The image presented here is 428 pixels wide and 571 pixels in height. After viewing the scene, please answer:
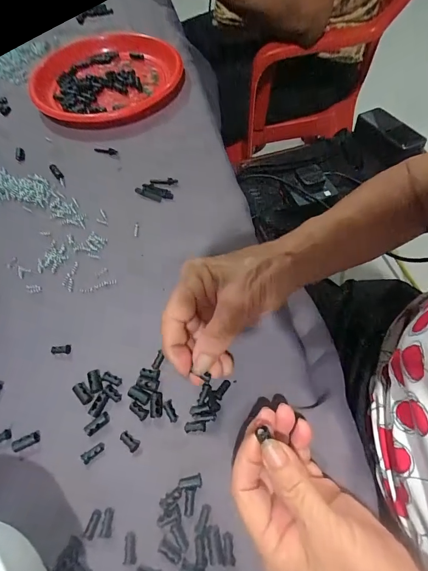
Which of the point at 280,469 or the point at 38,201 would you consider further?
the point at 38,201

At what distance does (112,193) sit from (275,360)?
0.266 metres

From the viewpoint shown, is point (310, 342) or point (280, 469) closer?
point (280, 469)

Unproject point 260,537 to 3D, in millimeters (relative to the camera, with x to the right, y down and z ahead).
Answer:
(28, 148, 199)

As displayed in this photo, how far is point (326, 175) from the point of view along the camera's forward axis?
58.4cm

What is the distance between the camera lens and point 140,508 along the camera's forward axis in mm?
244

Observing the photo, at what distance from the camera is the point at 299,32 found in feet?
2.001

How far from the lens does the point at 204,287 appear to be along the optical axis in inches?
9.54

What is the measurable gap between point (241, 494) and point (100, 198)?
1.096 ft

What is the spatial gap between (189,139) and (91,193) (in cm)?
14.9

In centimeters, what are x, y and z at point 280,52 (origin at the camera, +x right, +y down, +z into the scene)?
(10.7, -37.6, 54.4)

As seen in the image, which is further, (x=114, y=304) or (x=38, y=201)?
(x=38, y=201)

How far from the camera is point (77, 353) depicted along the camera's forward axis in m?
0.307

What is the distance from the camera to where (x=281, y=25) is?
579 mm

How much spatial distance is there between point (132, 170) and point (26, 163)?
15.0 centimetres

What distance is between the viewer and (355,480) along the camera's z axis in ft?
0.818

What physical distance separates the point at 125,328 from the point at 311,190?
399 mm

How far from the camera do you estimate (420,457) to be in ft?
0.859

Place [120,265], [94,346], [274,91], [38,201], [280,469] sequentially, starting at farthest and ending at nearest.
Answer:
[274,91] → [38,201] → [120,265] → [94,346] → [280,469]

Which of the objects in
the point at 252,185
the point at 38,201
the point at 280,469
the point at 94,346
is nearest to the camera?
the point at 280,469

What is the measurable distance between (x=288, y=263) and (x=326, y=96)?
0.679m

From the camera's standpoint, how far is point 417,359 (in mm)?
253

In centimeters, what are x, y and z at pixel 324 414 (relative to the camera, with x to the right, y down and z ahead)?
(8.7, 10.2, 26.8)
